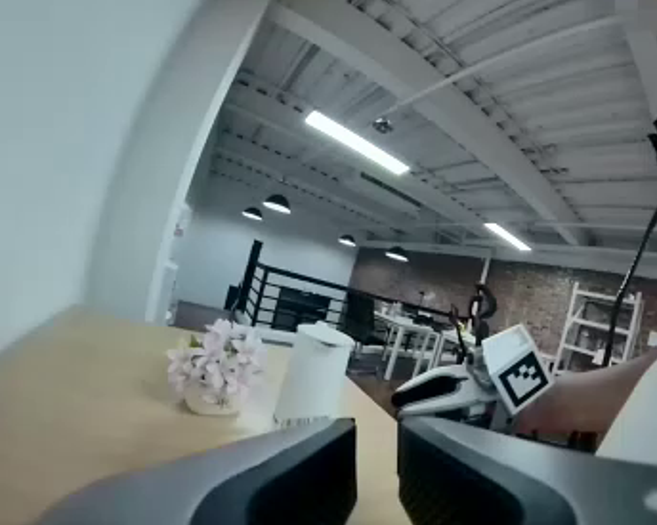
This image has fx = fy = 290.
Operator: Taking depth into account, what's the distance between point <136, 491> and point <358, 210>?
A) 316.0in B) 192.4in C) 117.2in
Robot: B) 192.4in
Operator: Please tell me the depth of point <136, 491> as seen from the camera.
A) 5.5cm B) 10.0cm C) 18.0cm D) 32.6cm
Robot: A) 5.5cm
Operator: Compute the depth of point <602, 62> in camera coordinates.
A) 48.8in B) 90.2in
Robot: A) 48.8in
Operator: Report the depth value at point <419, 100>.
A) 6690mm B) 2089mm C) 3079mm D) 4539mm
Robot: B) 2089mm
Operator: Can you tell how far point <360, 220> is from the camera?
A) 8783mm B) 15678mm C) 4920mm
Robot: C) 4920mm
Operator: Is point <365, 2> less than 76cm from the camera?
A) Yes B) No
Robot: B) No
